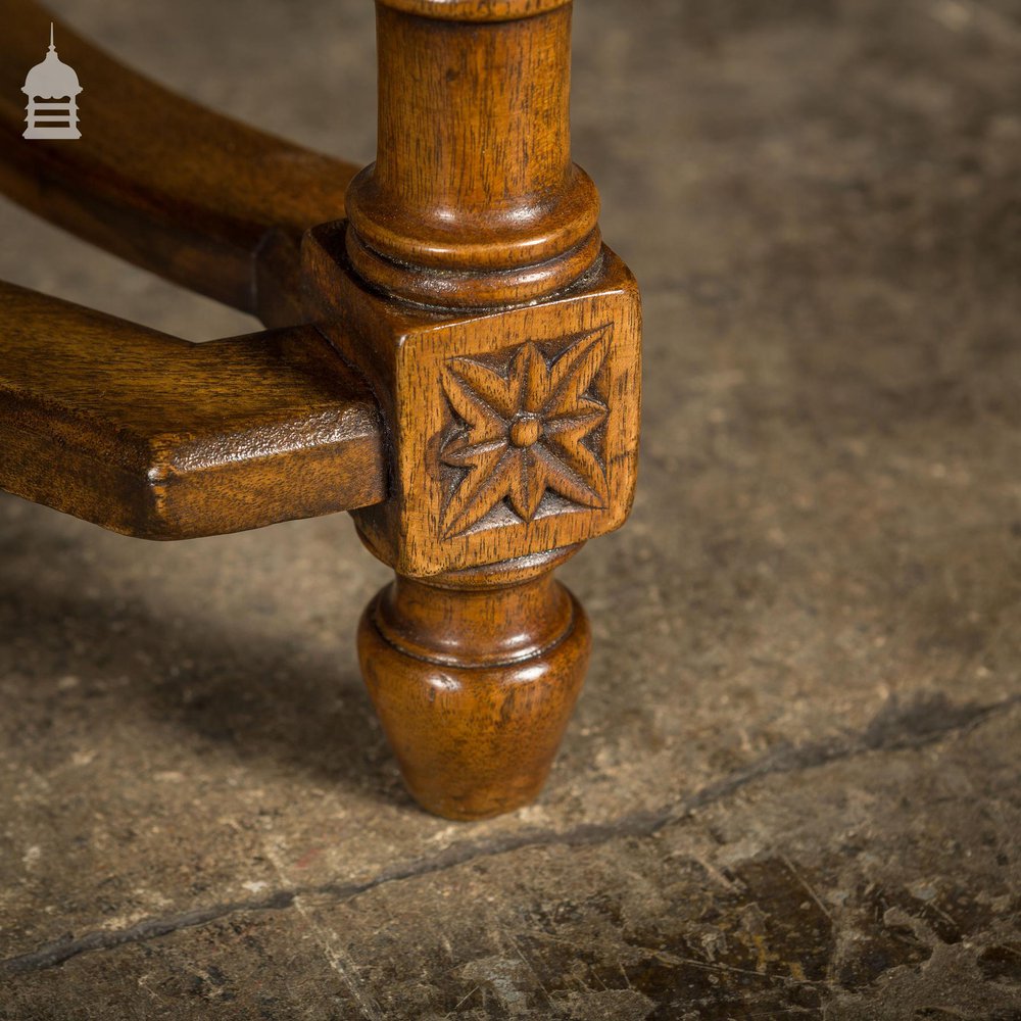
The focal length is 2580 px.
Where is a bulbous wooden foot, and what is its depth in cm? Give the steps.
Location: (475, 683)
Edges: (467, 818), (481, 571)
Size in the image = √((481 - 467)² + (818 - 571)²) = 247 px
Real size ≈ 5.7 cm
Depth = focal length · real size / size in the image = 2580 · 5.7 / 247 = 59.5 cm
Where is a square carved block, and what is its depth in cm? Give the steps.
Location: (494, 414)
Edges: (313, 303), (629, 499)
Size in the image = √((629 - 313)² + (499 - 303)²) = 372 px
Real size ≈ 8.0 cm
Depth = focal length · real size / size in the image = 2580 · 8.0 / 372 = 55.5 cm
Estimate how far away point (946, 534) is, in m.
0.736
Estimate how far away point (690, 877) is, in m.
0.613
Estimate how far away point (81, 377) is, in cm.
55.9
